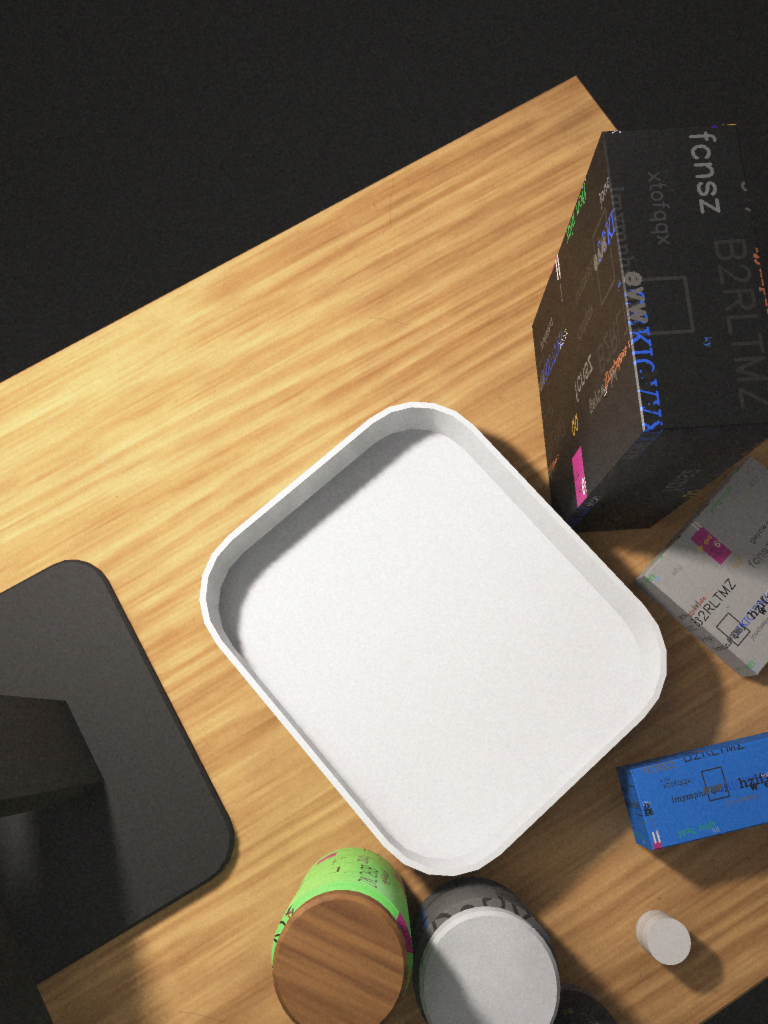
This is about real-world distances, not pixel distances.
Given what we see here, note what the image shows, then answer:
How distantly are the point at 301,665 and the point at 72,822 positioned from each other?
16.4cm

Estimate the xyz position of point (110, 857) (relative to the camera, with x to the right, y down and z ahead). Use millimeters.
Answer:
(-163, 206, 539)

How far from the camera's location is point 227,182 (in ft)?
5.573

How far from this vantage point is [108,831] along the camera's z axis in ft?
1.780

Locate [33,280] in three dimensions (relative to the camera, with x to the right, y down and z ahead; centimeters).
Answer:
(-63.9, -42.2, 165.3)

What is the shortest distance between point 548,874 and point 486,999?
11.6 centimetres

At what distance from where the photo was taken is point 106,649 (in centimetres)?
56.8

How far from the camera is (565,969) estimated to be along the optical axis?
0.533 metres

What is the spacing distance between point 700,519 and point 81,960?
45.9 centimetres

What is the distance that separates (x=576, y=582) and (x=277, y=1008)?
0.312 meters

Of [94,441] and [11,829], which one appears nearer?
[11,829]

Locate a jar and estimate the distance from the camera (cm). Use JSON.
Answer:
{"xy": [482, 957], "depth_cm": 44.7}

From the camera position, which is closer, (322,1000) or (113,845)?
(322,1000)

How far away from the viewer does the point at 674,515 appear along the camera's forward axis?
0.597 meters

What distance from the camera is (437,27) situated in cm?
177.7

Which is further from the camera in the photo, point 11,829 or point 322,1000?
point 11,829

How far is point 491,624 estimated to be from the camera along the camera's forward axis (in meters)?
0.578

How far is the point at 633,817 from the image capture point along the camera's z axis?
21.33 inches
